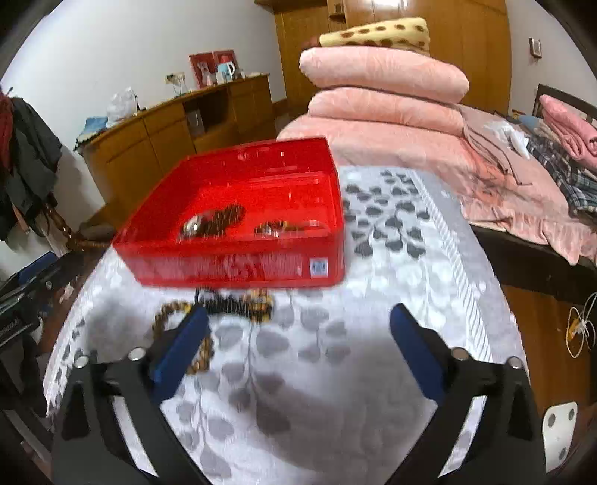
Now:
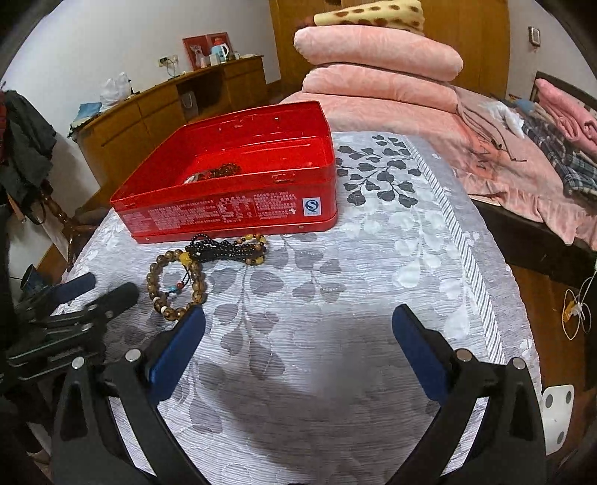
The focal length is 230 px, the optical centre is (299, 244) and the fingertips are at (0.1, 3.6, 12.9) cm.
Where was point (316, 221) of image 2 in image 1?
[323, 279]
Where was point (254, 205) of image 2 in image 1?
[259, 263]
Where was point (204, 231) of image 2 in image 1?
[209, 282]
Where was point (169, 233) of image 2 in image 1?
[174, 281]
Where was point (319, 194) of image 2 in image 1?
[327, 255]
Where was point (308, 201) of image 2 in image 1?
[314, 261]
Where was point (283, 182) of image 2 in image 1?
[288, 245]
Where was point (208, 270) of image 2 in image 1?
[213, 325]
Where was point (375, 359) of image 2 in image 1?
[376, 416]
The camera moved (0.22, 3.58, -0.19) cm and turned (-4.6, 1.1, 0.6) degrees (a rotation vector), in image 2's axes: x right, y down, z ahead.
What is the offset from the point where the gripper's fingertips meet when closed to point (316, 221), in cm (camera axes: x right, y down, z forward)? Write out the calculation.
Same point in image 1: (323, 279)
Lens distortion: small
With the camera's turn undone = (323, 279) rotated by (4.6, -1.1, -0.6) degrees = (319, 260)
Disparity in y = 260 - 221 = 39 px
Pixels from centre = 260 - 244 = 16 px
Depth = (focal length * move down - pixels from centre * move ahead) / disparity = (230 * 3.58 - 16 * (-0.19)) / 39 = (823.4 - (-3.04)) / 39 = 826.44 / 39 = 21.2 cm
Right of the camera = (x - centre x) * depth / focal length = (316 - 299) * 21.2 / 230 = 1.6 cm
Down from the camera = (y - centre y) * depth / focal length = (221 - 244) * 21.2 / 230 = -2.1 cm
From the fingertips = (right, down, depth) - fingertips = (1.6, -2.1, 21.2) - (0.1, 3.6, 12.9) = (1.5, -5.7, 8.3) cm
Between the fingers? no
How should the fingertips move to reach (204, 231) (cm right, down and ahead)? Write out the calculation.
Same point in image 1: (209, 282)
Lens distortion: too large to triangulate
Estimated depth ~ 21.5 cm
Right of the camera ~ -9.4 cm
Down from the camera ~ -1.4 cm
From the fingertips = (right, down, depth) - fingertips = (-9.4, -1.4, 21.5) - (0.1, 3.6, 12.9) = (-9.5, -5.0, 8.6) cm
Between the fingers? no
